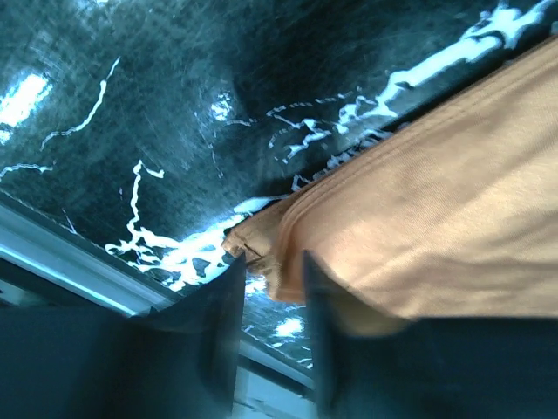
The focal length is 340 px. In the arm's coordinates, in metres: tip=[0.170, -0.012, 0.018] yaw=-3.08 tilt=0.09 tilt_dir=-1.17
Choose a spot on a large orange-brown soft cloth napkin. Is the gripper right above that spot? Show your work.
Large orange-brown soft cloth napkin: at (434, 224)
Spot straight below the gripper: (276, 245)
Gap right in the picture ≈ 0.067 m
Gap up in the picture ≈ 0.015 m
Picture right, in the arm's axes = (cos(yaw), sin(yaw)) = (cos(-3.08), sin(-3.08)) = (-0.998, -0.062)
Picture up, in the arm's axes = (-sin(yaw), cos(yaw)) = (0.062, -0.998)
Move = gap right * picture right + gap up * picture up = 0.067 * (-0.998, -0.062) + 0.015 * (0.062, -0.998) = (-0.066, -0.019) m
New position = tip + move = (0.170, -0.012) + (-0.066, -0.019) = (0.104, -0.031) m
Length of the move = sqrt((-0.066)^2 + (-0.019)^2) = 0.069 m
Lined up (within 0.02 m)? 0.069 >= 0.02, so no
